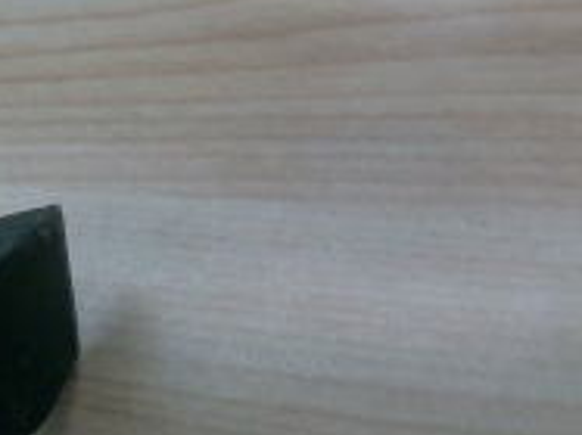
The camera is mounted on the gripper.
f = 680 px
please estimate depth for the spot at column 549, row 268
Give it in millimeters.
The depth is 99 millimeters.
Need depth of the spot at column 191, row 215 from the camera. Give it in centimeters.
It's about 10.8 centimeters away.
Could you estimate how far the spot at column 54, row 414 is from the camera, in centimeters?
About 9.7 centimeters.
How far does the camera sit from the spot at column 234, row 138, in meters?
Roughly 0.114 meters.
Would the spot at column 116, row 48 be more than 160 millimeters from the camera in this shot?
no
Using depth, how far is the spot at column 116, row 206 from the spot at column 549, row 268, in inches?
Around 2.7 inches, point to point.
